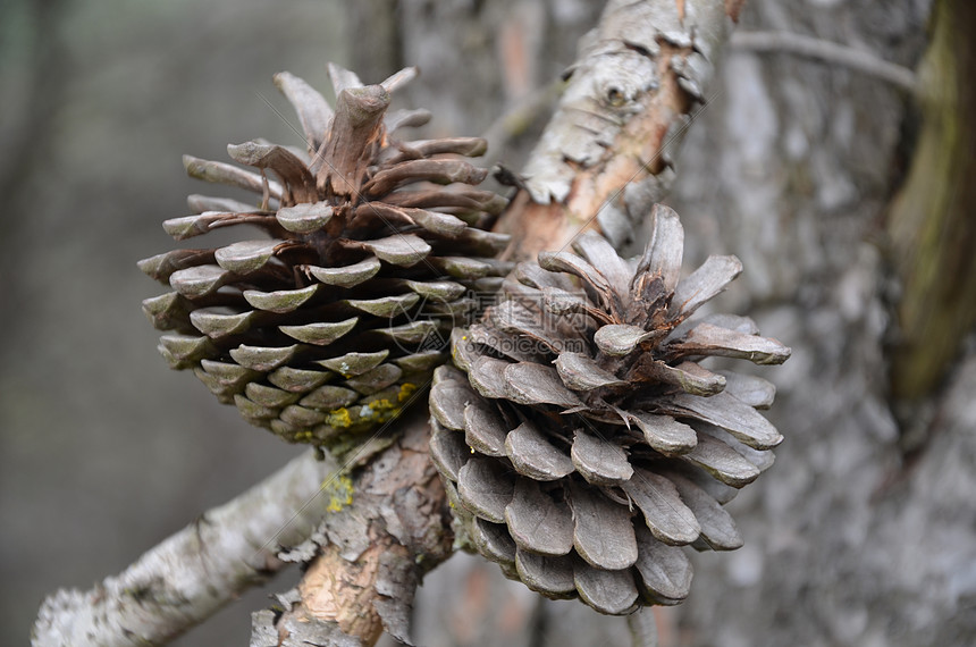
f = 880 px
Operator: Is the thick branch seen at (369, 553) less than 0.39 m out from the lens?
Robot: Yes.
Operator: Is the pine cone seen at (604, 420) less than 0.3 m out from the lens?
Robot: Yes.
Operator: Is pixel (595, 203) less than 0.45 m out from the lens?
Robot: Yes.
Operator: Is the tree branch seen at (192, 566) less than 0.1 m out from the lens?
Robot: No.
Operator: Is pixel (546, 175) less than 0.09 m out from the lens?
Robot: No.
